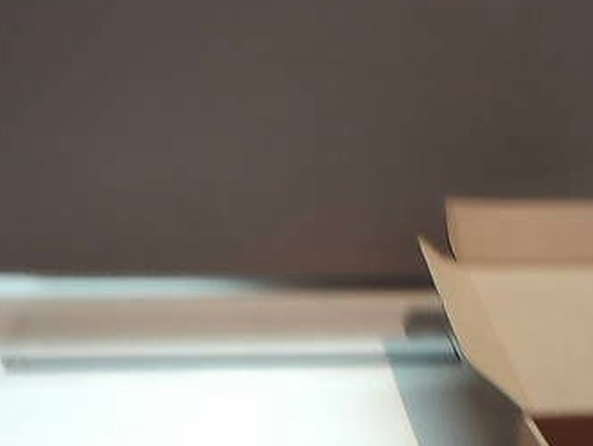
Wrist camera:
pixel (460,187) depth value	75 cm
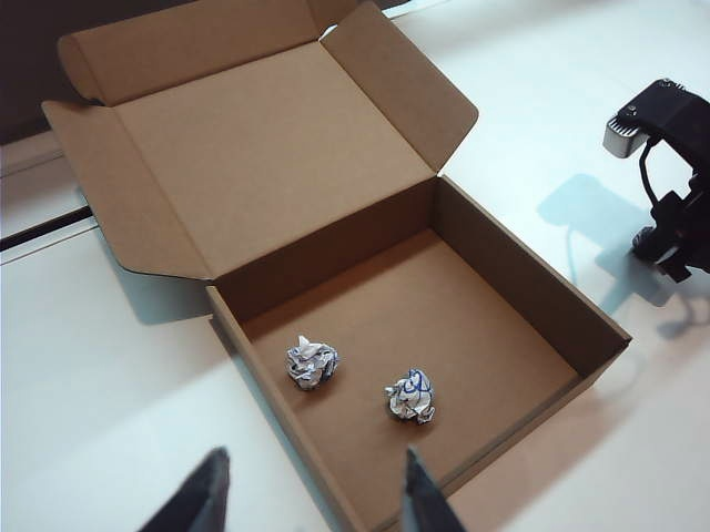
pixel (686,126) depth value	34 cm
